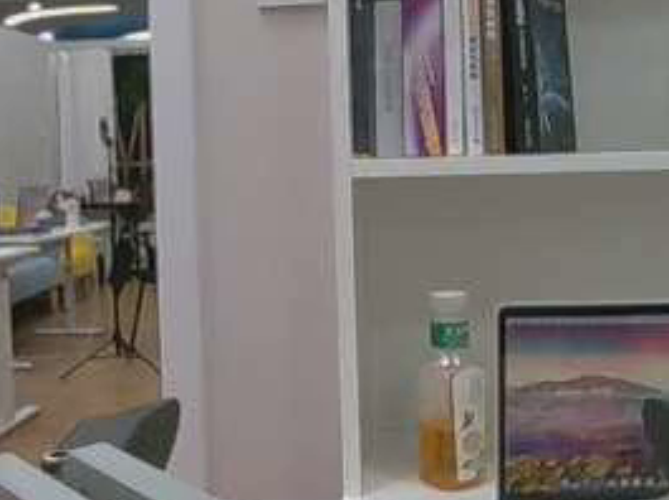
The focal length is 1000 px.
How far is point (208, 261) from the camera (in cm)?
125.2
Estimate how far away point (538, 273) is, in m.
1.227
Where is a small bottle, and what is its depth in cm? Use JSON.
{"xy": [450, 380], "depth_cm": 100.7}
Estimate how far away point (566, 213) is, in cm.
122.2
